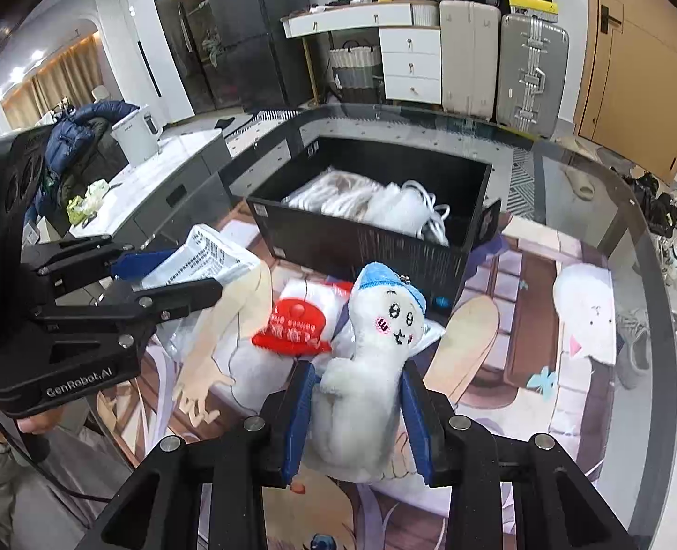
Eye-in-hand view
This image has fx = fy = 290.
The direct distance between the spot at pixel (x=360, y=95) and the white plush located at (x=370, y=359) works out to 1941 mm.
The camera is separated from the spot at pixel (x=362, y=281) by 120 mm.
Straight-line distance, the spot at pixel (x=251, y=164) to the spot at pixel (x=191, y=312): 409 mm.
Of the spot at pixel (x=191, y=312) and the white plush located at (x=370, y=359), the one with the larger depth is the spot at pixel (x=191, y=312).
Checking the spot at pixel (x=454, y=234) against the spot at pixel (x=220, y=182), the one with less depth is the spot at pixel (x=454, y=234).
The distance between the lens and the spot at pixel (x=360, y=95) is 1616 mm.
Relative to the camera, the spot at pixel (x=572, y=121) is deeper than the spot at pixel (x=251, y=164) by 759 mm.
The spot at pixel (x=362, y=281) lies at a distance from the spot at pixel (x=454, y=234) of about 170 mm.
